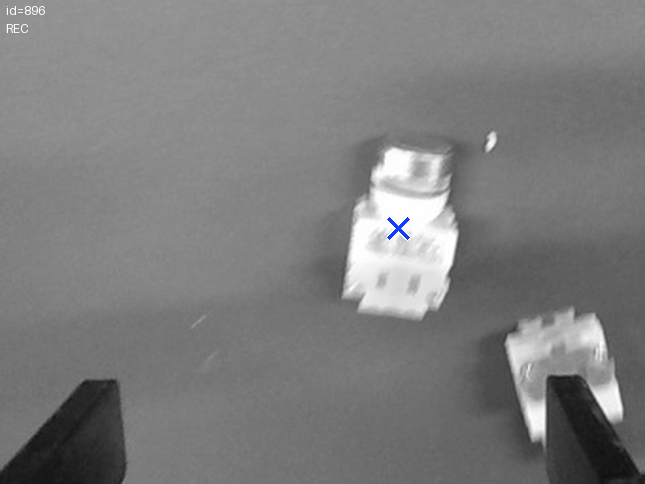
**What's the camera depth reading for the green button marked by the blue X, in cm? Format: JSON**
{"estimate_cm": 27.2}

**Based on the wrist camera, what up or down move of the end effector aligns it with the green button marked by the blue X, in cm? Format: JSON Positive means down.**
{"down_cm": -2.4}

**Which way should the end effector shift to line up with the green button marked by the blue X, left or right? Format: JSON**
{"estimate": "right"}

